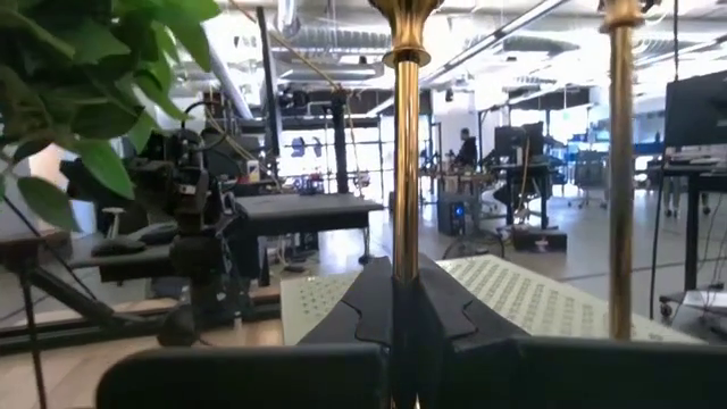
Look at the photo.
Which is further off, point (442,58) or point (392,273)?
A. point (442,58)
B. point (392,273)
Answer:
A
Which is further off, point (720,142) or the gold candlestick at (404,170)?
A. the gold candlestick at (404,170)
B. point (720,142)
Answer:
B
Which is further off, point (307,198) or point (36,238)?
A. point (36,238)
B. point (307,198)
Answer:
B
